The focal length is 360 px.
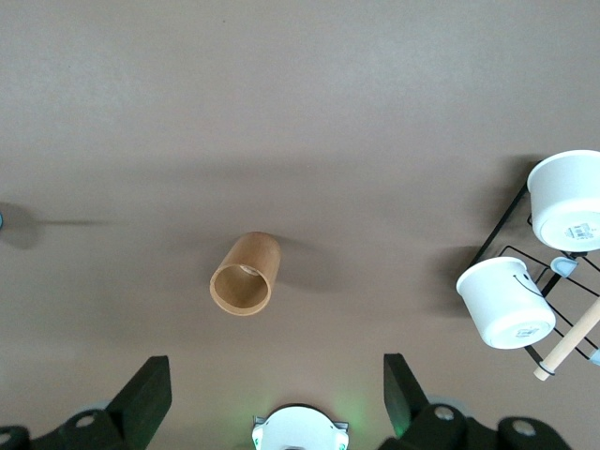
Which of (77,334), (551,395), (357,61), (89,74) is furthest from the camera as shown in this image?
(77,334)

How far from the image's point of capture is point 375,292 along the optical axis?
2.000ft

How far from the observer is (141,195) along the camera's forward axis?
0.590 m

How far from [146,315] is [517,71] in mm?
709

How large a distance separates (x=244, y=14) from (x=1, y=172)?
477mm

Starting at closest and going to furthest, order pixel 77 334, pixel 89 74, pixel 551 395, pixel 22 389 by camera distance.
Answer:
pixel 89 74, pixel 551 395, pixel 77 334, pixel 22 389

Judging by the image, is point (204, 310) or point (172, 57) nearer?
point (172, 57)

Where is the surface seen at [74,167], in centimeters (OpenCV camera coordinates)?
(-37.0, -9.6, 58.5)

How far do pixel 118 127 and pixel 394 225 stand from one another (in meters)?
0.455

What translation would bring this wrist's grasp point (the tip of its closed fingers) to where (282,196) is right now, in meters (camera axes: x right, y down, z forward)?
(-0.020, -0.107, 0.407)

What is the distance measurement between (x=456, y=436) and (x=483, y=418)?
71.7 centimetres

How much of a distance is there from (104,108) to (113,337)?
0.420m

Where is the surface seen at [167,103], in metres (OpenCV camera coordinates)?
(-0.202, -0.184, 0.541)

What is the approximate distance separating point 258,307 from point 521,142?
1.444ft

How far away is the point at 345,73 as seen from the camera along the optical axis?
0.508 meters

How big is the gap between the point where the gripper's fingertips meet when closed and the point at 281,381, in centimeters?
57.0

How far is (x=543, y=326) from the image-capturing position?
43.8 centimetres

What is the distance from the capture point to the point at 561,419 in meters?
0.655

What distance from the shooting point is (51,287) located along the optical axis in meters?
0.661

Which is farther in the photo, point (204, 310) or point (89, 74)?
point (204, 310)

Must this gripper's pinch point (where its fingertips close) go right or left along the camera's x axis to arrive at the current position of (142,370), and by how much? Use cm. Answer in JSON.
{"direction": "left", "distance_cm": 4.9}

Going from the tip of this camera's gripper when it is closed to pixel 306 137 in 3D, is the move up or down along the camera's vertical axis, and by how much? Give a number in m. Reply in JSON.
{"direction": "up", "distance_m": 0.192}

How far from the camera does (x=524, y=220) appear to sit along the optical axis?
54.6 centimetres

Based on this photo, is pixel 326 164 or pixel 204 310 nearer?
pixel 326 164

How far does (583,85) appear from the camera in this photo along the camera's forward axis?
0.486 metres

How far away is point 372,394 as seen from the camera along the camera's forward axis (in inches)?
26.56

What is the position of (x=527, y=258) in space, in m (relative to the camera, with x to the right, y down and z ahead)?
(0.352, 0.050, 0.562)
